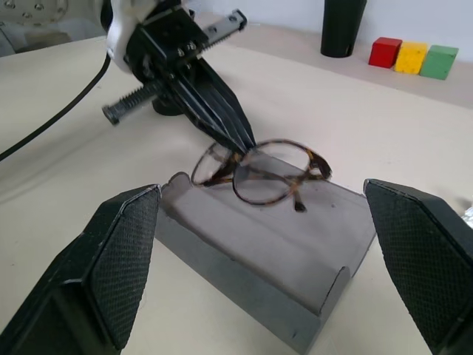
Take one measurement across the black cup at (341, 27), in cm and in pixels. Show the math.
Physical span: about 6.6 cm
Edge pixels: (322, 26), (358, 29)
Apparent span = sqrt((358 - 322)^2 + (29 - 26)^2) = 36 px
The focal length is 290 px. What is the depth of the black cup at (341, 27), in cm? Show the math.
Distance from the camera = focal length * physical span / apparent span = 290 * 6.6 / 36 = 53.2 cm
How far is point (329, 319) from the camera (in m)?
0.17
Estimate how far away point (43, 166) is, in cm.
30.3
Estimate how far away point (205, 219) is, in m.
0.24
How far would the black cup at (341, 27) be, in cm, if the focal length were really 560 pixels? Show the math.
Distance from the camera = focal length * physical span / apparent span = 560 * 6.6 / 36 = 102.7 cm
